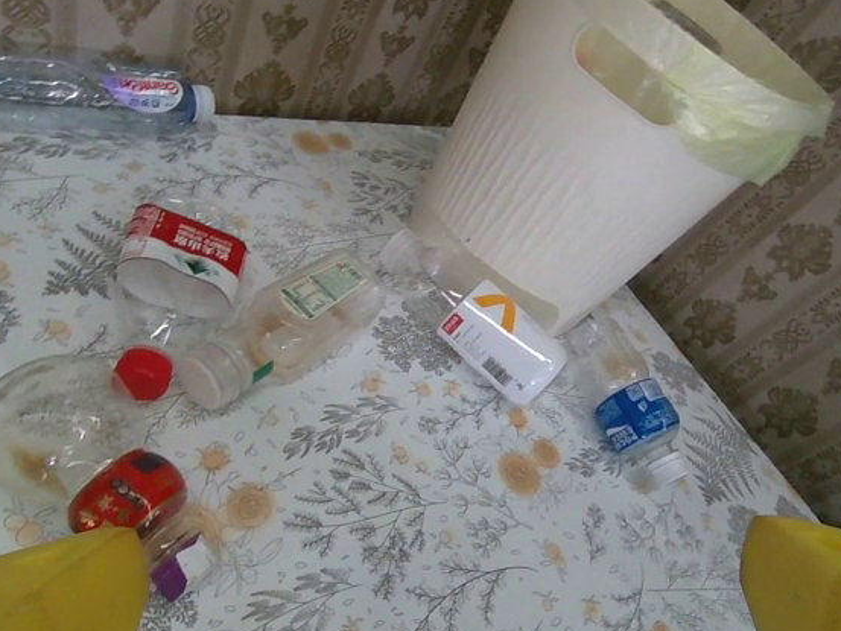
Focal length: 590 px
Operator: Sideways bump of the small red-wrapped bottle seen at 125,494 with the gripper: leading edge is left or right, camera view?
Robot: Left.
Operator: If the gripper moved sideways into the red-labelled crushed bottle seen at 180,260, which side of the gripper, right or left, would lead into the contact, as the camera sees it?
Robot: Left.
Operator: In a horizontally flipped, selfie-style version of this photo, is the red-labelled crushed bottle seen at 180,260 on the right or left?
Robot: Right.
